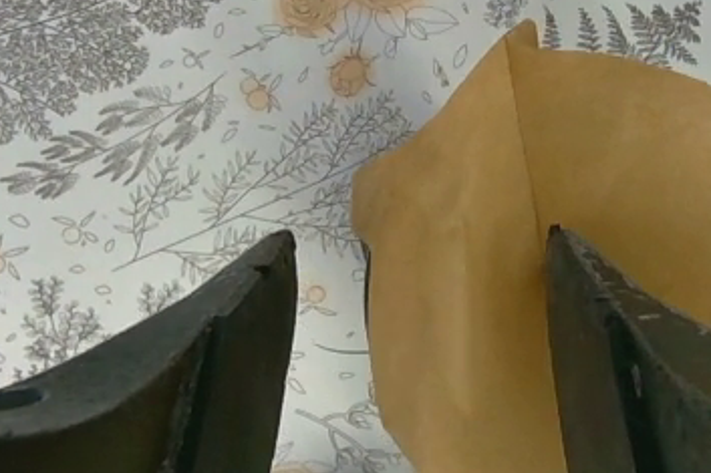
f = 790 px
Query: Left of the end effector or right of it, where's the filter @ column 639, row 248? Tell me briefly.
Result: The filter @ column 639, row 248 lies to the gripper's right.
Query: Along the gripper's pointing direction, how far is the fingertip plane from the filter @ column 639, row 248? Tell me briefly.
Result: The gripper's remaining advance to be level with the filter @ column 639, row 248 is 0.5 cm.
